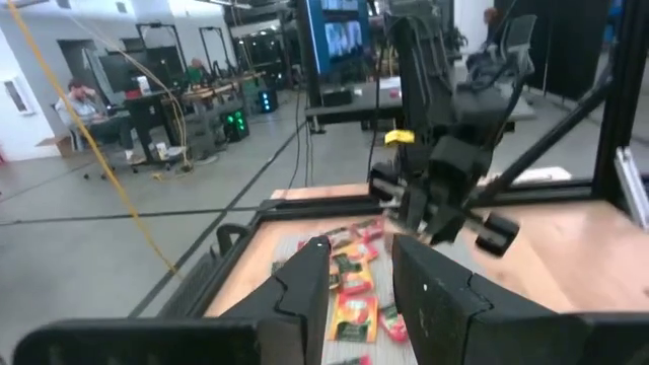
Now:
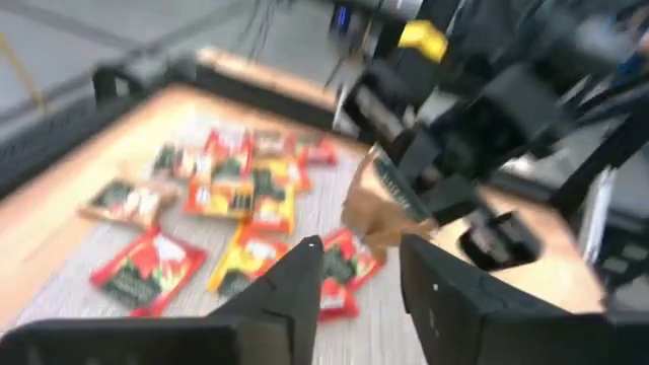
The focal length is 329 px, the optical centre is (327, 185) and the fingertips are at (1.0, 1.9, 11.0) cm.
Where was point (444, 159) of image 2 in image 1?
[433, 198]
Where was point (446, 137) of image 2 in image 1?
[429, 186]
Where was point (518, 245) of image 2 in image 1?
[511, 232]
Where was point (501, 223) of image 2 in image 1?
[489, 223]
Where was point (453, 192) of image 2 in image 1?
[444, 215]
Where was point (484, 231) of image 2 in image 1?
[484, 231]
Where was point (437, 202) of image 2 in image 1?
[437, 225]
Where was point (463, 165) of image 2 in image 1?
[445, 198]
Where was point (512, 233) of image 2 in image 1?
[504, 226]
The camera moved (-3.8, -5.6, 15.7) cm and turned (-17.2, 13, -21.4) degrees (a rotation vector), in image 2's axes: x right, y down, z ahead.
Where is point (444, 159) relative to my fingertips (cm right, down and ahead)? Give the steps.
Match in image 1: (433, 198)
Lens distortion: small
Corrected for the turn = (433, 198) rotated by (17.2, -13, 21.4) degrees = (364, 125)
Shift in x = 364 - 444 = -80 px
Pixels from centre = 364 - 327 = 37 px
Depth = (focal length × move right - pixels from centre × move ahead) / shift = (329 × (-3.8) - 37 × 15.7) / (-80) = (-1250.2 - 580.9) / (-80) = -1831.1 / (-80) = 22.9 cm
Right of the camera = (x - centre x) × depth / focal length = (444 - 327) × 22.9 / 329 = 8.1 cm
Down from the camera = (y - centre y) × depth / focal length = (159 - 185) × 22.9 / 329 = -1.8 cm
From the fingertips = (right, down, depth) - fingertips = (8.1, -1.8, 22.9) - (1.0, 1.9, 11.0) = (7.1, -3.7, 11.9) cm
Is that point where the fingertips would close? no
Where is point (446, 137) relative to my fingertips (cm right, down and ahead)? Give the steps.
Match in image 1: (429, 186)
Lens distortion: small
Corrected for the turn = (429, 186) rotated by (17.2, -13, 21.4) degrees = (365, 112)
Shift in x = 365 - 446 = -81 px
Pixels from centre = 365 - 327 = 38 px
Depth = (focal length × move right - pixels from centre × move ahead) / shift = (329 × (-3.8) - 38 × 15.7) / (-81) = (-1250.2 - 596.6) / (-81) = -1846.8 / (-81) = 22.8 cm
Right of the camera = (x - centre x) × depth / focal length = (446 - 327) × 22.8 / 329 = 8.2 cm
Down from the camera = (y - centre y) × depth / focal length = (137 - 185) × 22.8 / 329 = -3.3 cm
From the fingertips = (right, down, depth) - fingertips = (8.2, -3.3, 22.8) - (1.0, 1.9, 11.0) = (7.2, -5.2, 11.8) cm
Is that point where the fingertips would close? no
